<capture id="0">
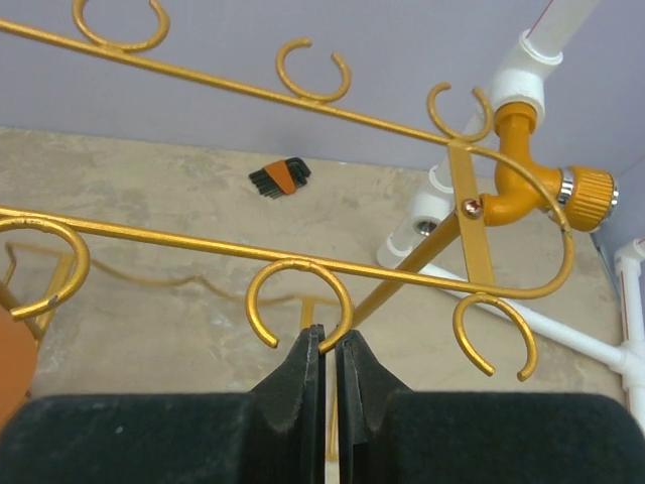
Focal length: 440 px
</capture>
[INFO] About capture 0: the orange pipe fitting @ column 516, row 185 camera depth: 25.7 cm
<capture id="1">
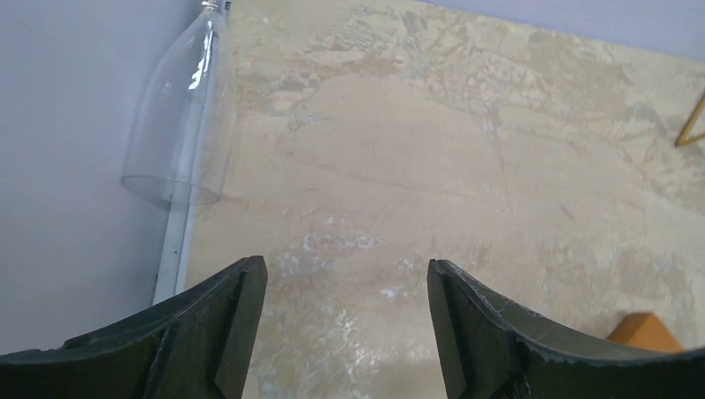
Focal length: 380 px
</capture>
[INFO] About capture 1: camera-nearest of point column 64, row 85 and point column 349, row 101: Point column 64, row 85
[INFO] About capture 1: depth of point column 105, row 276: 19.5 cm
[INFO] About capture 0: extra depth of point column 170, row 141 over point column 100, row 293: 11.2 cm
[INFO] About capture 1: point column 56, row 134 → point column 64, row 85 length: 2.0 cm
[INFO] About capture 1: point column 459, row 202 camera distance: 28.8 cm
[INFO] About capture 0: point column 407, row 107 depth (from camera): 56.2 cm
